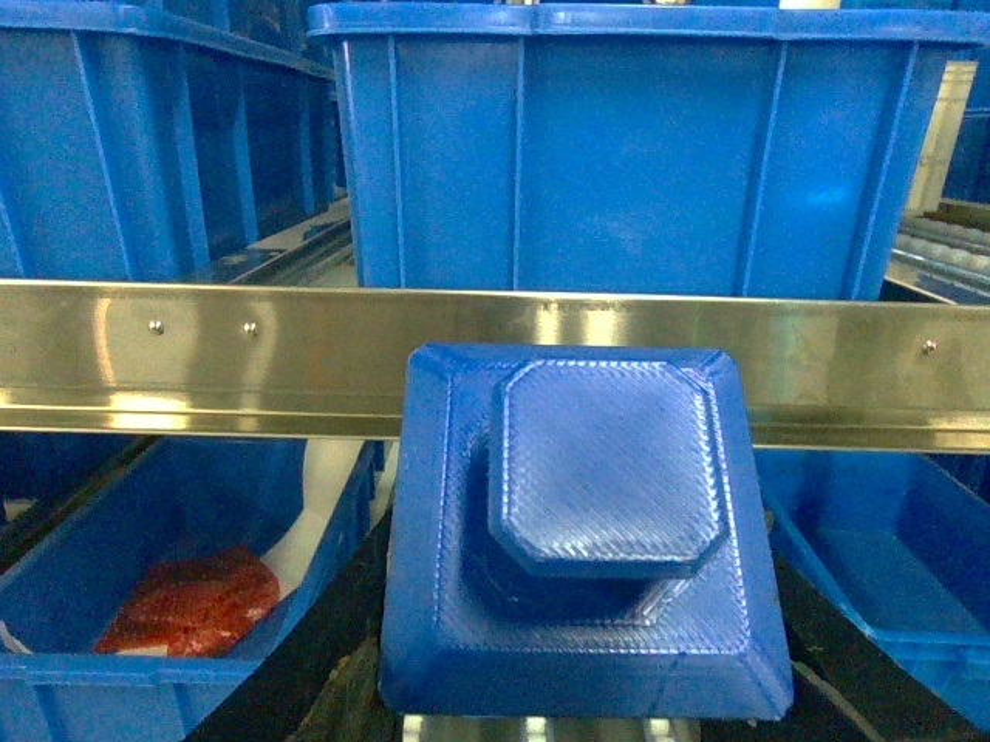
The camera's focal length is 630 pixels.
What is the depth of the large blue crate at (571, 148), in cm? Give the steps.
Actual span ≈ 31.6 cm
Edge pixels: (346, 144), (918, 155)
Span in the image = √((918 - 346)² + (155 - 144)²) = 572 px
Distance = focal length · actual span / span in the image = 630 · 31.6 / 572 = 34.8 cm
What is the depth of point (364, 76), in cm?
32.4
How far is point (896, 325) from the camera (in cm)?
36.0
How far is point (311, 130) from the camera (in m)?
0.651
